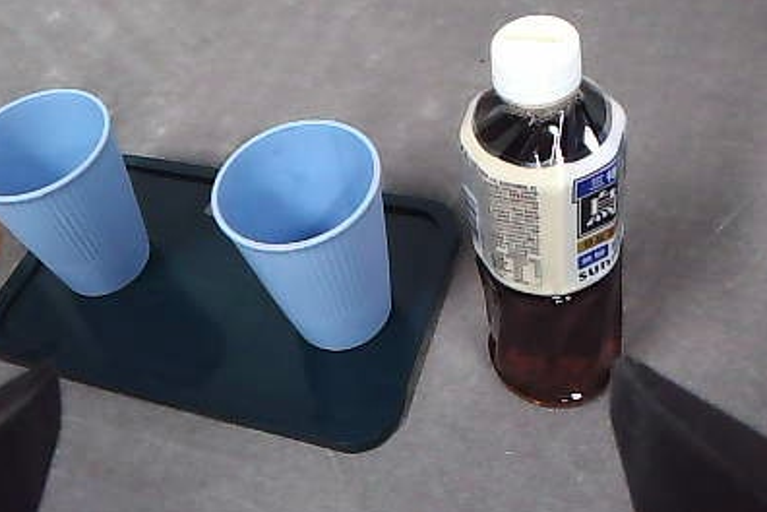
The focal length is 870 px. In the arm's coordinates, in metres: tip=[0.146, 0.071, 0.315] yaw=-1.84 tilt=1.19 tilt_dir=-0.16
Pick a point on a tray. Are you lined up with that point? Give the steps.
Tray: at (183, 336)
Where the gripper would land if lowered vertically: below the picture
Error right in the picture ≈ -0.162 m
Error up in the picture ≈ 0.228 m
Picture right, in the arm's axes = (cos(yaw), sin(yaw)) = (cos(-1.84), sin(-1.84)) = (-0.266, -0.964)
Picture up, in the arm's axes = (-sin(yaw), cos(yaw)) = (0.964, -0.266)
Move = error right * picture right + error up * picture up = -0.162 * (-0.266, -0.964) + 0.228 * (0.964, -0.266) = (0.263, 0.096) m
Goal = tip + move = (0.146, 0.071) + (0.263, 0.096) = (0.409, 0.167) m
Length of the move = sqrt(0.263^2 + 0.096^2) = 0.280 m
Lined up (within 0.02 m)? 0.280 >= 0.02, so no
